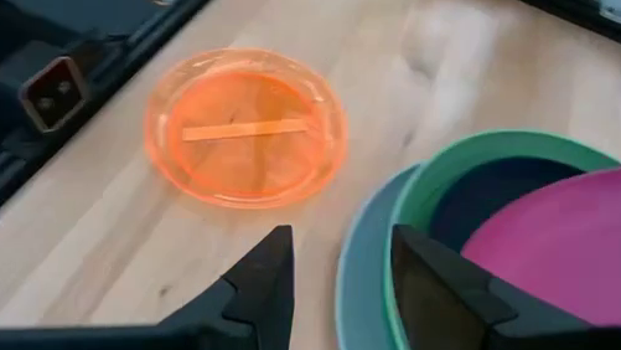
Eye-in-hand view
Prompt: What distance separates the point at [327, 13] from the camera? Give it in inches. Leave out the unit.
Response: 16.7

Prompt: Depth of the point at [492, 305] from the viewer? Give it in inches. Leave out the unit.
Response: 2.5

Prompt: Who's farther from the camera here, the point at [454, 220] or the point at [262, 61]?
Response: point at [262, 61]

